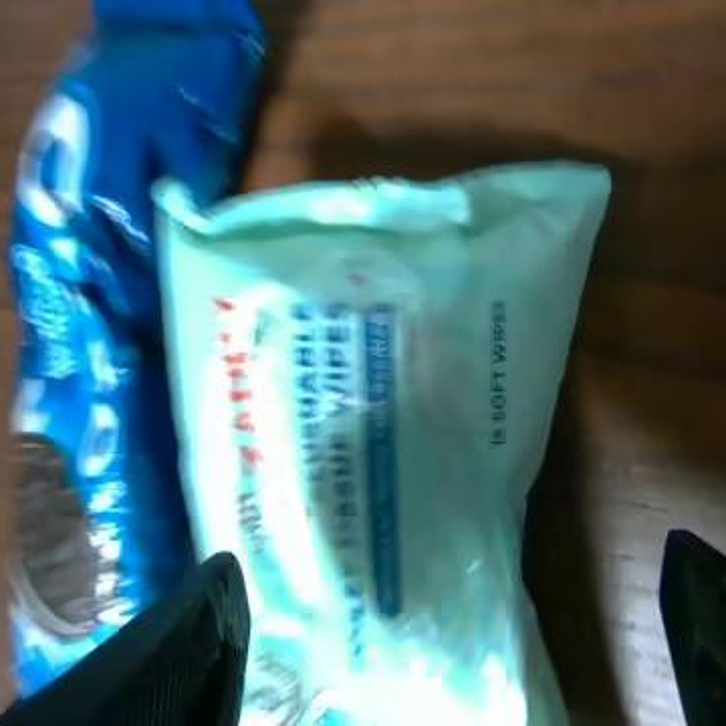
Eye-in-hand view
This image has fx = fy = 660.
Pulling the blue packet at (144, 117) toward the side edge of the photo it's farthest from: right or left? Right
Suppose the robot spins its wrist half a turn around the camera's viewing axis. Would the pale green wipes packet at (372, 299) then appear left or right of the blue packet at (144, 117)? Left
